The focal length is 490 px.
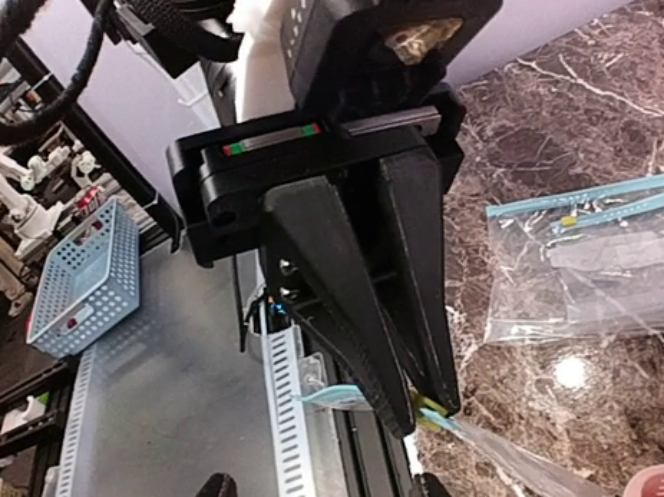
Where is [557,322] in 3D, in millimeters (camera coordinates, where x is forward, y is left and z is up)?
(390, -194, -64)

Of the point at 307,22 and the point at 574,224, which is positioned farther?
the point at 574,224

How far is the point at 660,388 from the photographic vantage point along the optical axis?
0.311 metres

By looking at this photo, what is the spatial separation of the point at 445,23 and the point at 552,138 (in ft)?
1.738

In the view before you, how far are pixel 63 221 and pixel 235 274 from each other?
2.567 feet

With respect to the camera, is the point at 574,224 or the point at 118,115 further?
the point at 118,115

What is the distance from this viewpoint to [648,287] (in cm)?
36.4

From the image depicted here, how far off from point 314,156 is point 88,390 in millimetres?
693

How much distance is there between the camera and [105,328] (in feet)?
2.430

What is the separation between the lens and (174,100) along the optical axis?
716 millimetres

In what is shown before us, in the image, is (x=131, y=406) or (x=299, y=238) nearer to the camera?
(x=299, y=238)

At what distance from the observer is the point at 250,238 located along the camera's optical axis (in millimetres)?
157

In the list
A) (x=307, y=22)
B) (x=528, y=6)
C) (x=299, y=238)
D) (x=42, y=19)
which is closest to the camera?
(x=307, y=22)

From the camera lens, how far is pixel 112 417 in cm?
60.4

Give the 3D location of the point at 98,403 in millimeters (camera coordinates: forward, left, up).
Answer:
(643, 343, -228)

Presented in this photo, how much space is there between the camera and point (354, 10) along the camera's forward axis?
2.88 inches

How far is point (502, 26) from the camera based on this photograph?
707 millimetres

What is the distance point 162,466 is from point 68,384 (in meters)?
0.323

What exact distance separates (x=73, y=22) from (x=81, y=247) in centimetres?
49.2

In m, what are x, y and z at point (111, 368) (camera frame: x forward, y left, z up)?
(0.680, 0.334, -0.183)

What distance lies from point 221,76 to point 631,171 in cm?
45.4

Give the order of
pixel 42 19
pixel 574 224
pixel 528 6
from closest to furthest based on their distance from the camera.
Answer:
pixel 574 224
pixel 42 19
pixel 528 6

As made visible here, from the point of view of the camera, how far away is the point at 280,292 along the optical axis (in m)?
0.174
